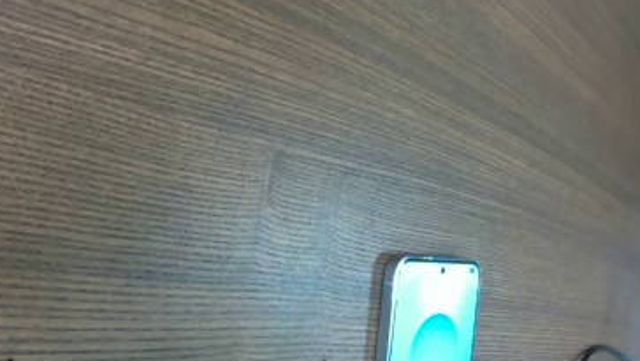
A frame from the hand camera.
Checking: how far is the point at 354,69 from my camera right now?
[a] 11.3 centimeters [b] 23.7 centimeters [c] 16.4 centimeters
b
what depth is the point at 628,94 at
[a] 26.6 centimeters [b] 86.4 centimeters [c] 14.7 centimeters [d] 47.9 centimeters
d
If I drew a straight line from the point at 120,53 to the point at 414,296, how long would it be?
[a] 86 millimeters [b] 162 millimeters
b
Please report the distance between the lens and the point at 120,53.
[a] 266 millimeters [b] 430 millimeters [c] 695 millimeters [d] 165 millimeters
d
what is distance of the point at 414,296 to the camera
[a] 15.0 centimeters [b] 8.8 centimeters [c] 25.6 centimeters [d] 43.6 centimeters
c
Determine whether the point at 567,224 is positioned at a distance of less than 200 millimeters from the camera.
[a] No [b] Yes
a
